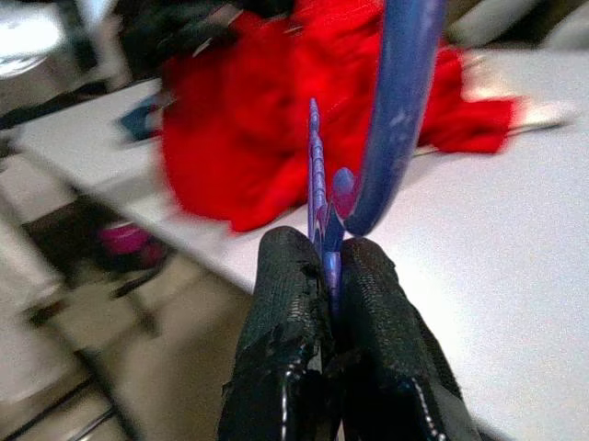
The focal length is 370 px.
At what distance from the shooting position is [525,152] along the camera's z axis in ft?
1.253

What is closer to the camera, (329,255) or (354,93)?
(329,255)

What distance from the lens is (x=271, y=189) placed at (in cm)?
33.0

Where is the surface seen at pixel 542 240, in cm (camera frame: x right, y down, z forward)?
(18.1, 1.5, 27.4)

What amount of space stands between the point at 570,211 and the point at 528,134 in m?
0.151

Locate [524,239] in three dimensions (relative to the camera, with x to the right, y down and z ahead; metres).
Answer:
(0.170, 0.015, 0.278)

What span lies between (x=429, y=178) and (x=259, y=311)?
13.18 inches

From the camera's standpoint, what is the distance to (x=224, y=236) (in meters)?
0.325

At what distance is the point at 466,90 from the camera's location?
0.444 m

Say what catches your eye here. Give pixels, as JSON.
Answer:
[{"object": "purple hanger", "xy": [391, 110]}]

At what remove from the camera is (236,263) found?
0.296 m

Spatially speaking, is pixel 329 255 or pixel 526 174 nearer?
pixel 329 255

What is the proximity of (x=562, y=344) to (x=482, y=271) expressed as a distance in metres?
0.063

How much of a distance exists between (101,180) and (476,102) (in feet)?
1.493

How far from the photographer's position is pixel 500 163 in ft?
1.219

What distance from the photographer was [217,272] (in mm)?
291

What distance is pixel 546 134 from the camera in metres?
0.407
